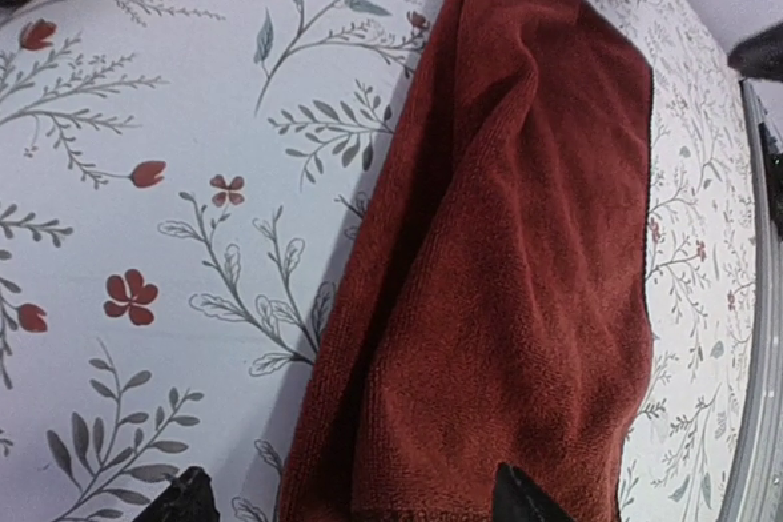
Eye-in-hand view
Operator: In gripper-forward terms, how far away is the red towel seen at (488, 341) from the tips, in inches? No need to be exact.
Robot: About 2 in along the axis.
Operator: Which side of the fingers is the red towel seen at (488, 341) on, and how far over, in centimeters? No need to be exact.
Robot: 4 cm right, more or less.
